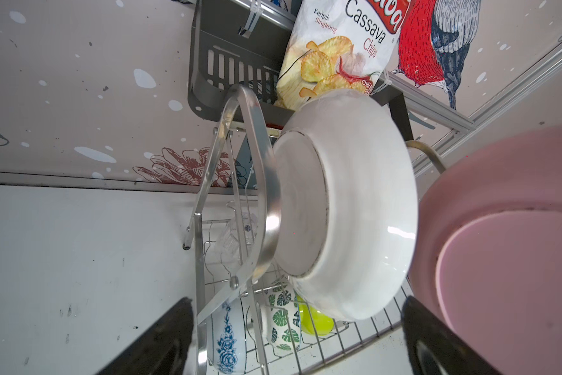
The fingertips would draw level with the round white plate at (345, 171) after a forward move of 7.4 centimetres.
Aligning the fingers with the round white plate at (345, 171), as seen in the wrist camera, takes a vertical move of 2.7 centimetres up.
